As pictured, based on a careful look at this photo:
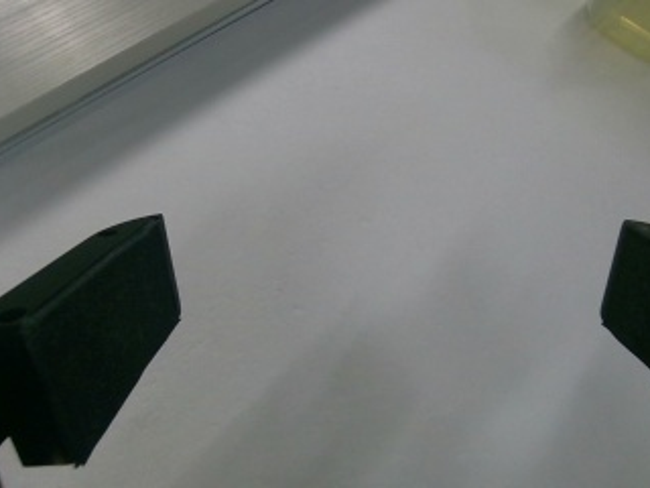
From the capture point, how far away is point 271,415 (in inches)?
5.42

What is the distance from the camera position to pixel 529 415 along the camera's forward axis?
0.131 metres

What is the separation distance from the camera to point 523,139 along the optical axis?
18.6 cm

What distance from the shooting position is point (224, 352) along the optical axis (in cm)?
14.9

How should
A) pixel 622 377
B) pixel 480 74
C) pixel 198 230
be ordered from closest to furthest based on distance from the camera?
pixel 622 377, pixel 198 230, pixel 480 74

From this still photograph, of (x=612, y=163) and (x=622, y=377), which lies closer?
(x=622, y=377)

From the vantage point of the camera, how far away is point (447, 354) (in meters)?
0.143

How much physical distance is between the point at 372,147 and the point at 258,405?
113 millimetres

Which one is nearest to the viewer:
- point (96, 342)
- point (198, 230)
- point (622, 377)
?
point (96, 342)

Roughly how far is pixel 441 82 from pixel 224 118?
0.339ft

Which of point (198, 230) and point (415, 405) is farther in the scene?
point (198, 230)

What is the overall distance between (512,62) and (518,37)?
0.066ft

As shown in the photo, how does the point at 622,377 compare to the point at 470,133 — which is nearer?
the point at 622,377

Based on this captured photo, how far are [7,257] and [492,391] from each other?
0.182 meters

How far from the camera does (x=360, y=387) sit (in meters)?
0.140

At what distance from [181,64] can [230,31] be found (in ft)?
0.107

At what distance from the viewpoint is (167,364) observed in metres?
0.149

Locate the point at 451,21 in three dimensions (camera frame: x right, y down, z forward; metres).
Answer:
(0.068, -0.118, 0.229)

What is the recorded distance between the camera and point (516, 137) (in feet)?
0.614

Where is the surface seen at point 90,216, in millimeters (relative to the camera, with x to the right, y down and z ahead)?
(-92, -11, 182)

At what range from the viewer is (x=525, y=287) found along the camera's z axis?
0.152 m

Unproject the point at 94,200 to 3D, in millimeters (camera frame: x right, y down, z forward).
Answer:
(-93, -18, 185)

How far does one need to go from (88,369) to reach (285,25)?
214mm
